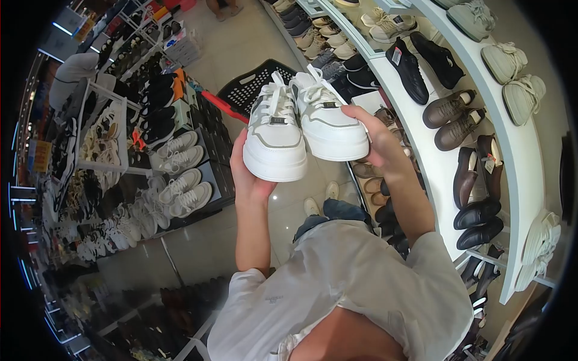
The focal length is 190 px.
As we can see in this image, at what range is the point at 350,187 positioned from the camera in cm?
140.1

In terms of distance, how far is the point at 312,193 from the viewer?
1.445 m

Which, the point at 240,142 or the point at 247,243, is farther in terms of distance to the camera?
the point at 247,243

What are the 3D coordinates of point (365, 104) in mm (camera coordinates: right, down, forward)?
(413, -409, 915)

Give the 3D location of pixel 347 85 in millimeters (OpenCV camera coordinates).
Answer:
(361, -590, 1038)

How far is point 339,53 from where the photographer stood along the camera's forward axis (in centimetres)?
98.7

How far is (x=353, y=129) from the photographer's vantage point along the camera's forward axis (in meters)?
0.237

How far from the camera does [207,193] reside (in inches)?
34.01

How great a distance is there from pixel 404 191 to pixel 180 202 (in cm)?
90.0

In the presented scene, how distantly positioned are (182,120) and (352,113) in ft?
3.066

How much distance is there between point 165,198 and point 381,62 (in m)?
1.175

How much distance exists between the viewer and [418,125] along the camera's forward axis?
56.6cm

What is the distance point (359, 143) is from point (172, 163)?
92.2cm

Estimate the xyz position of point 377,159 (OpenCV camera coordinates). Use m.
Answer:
(0.141, -0.030, 0.279)

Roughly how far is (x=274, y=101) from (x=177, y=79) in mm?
1048

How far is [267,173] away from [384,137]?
17.7cm

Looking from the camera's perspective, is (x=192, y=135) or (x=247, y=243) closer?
(x=247, y=243)

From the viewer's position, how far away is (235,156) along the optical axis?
30.3cm

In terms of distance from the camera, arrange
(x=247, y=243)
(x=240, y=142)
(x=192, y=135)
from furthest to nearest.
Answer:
1. (x=192, y=135)
2. (x=247, y=243)
3. (x=240, y=142)

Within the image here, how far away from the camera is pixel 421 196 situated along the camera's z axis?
0.909ft

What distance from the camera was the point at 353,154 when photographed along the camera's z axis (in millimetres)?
245

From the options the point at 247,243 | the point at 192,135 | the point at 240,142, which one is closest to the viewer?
the point at 240,142
